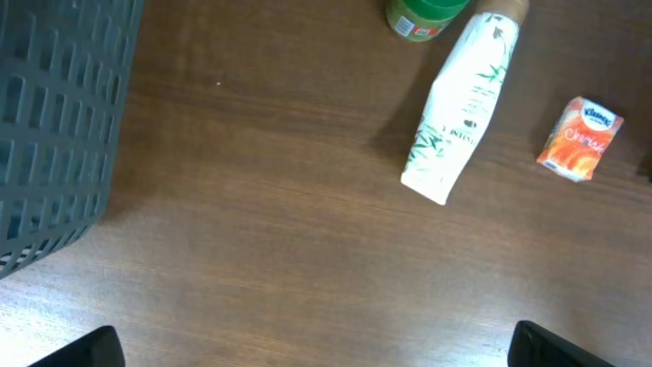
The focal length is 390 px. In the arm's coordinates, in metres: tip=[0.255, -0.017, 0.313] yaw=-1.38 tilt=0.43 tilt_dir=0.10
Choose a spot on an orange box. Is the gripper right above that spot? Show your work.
Orange box: at (588, 126)
Where the gripper would land: (305, 230)
Gap right in the picture ~ 0.287 m
Gap up in the picture ~ 0.112 m
Picture right, in the arm's axes = (cos(yaw), sin(yaw)) = (cos(-1.38), sin(-1.38)) = (0.190, -0.982)
Picture up, in the arm's axes = (-sin(yaw), cos(yaw)) = (0.982, 0.190)
Move = gap right * picture right + gap up * picture up = 0.287 * (0.190, -0.982) + 0.112 * (0.982, 0.190) = (0.165, -0.261) m
New position = tip + move = (0.255, -0.017) + (0.165, -0.261) = (0.420, -0.278) m
Distance to move = sqrt(0.165**2 + (-0.261)**2) = 0.309 m
Lined up (within 0.02 m)? 0.309 >= 0.02, so no
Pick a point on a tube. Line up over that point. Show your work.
Tube: at (472, 74)
Where the gripper would land: (305, 230)
Gap right in the picture ~ 0.162 m
Gap up in the picture ~ 0.158 m
Picture right, in the arm's axes = (cos(yaw), sin(yaw)) = (cos(-1.38), sin(-1.38)) = (0.190, -0.982)
Picture up, in the arm's axes = (-sin(yaw), cos(yaw)) = (0.982, 0.190)
Move = gap right * picture right + gap up * picture up = 0.162 * (0.190, -0.982) + 0.158 * (0.982, 0.190) = (0.186, -0.129) m
New position = tip + move = (0.255, -0.017) + (0.186, -0.129) = (0.441, -0.146) m
Distance to move = sqrt(0.186**2 + (-0.129)**2) = 0.226 m
Already lined up (within 0.02 m)? 0.226 >= 0.02, so no
